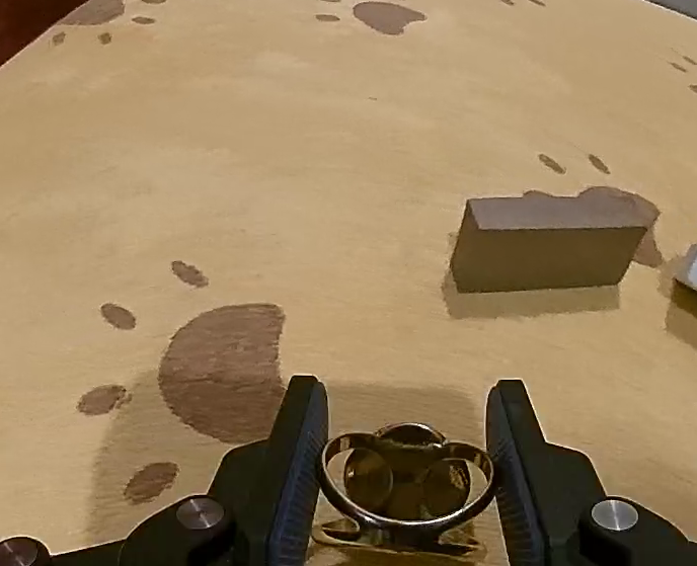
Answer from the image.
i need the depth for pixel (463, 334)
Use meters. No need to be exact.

0.18 meters

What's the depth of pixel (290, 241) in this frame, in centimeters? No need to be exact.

19 centimeters

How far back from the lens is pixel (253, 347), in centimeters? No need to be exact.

16 centimeters

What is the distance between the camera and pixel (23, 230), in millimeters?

181 millimeters

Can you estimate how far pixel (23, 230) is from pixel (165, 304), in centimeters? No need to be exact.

6 centimeters

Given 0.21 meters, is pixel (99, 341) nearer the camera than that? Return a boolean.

true

